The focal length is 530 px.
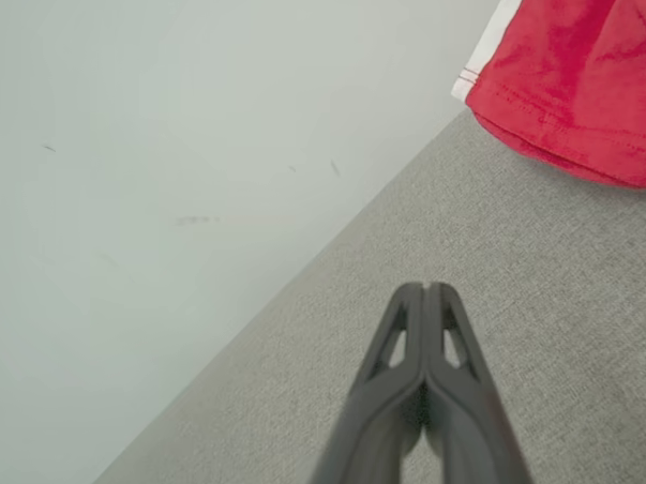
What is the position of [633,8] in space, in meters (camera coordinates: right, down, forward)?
(0.101, -0.078, 0.155)

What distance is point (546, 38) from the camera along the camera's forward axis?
0.670 feet

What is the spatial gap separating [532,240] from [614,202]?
42 mm

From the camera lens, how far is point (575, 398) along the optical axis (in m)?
0.175

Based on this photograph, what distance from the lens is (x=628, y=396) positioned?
160mm

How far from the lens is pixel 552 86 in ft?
0.672

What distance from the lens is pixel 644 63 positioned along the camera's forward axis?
6.48 inches

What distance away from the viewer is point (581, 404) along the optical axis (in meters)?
0.173

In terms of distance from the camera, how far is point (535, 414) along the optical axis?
18.6 cm

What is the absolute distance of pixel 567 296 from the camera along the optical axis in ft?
0.662

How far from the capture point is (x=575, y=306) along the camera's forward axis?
195 millimetres

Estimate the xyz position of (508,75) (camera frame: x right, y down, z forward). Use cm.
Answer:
(8.0, -7.2, 21.7)

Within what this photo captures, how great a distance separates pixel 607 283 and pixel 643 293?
0.016 meters

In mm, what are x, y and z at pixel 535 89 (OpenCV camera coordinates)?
(88, -64, 209)
